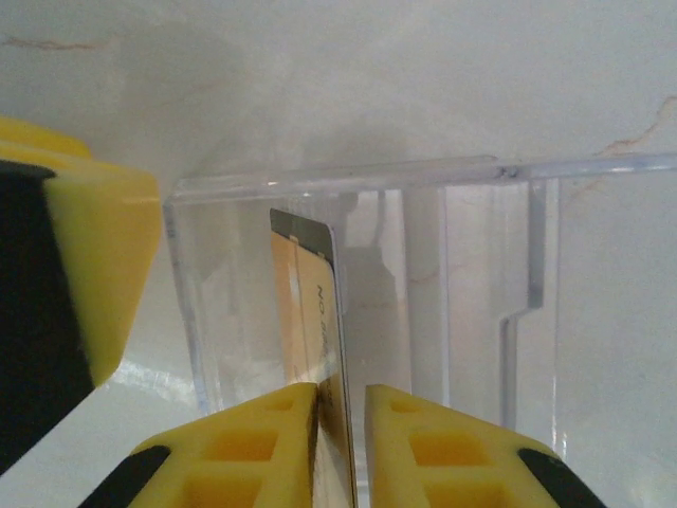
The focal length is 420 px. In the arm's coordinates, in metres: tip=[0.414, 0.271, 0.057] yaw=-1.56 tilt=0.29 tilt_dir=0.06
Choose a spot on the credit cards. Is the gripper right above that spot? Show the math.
Credit cards: pixel (307, 307)
Going straight down, the gripper lands at: (342, 402)
Gap right in the image ~ -0.009 m
Gap up in the image ~ 0.020 m
Image right, in the arm's axes = (cos(yaw), sin(yaw)) = (cos(-1.56), sin(-1.56)) = (0.011, -1.000)
Image up, in the arm's axes = (-sin(yaw), cos(yaw)) = (1.000, 0.011)
Move = gap right * image right + gap up * image up = -0.009 * (0.011, -1.000) + 0.020 * (1.000, 0.011) = (0.020, 0.009) m
Goal = tip + move = (0.414, 0.271) + (0.020, 0.009) = (0.434, 0.280) m
Distance to move = sqrt(0.020**2 + 0.009**2) = 0.022 m
Lined up (within 0.02 m)? 0.022 >= 0.02, so no
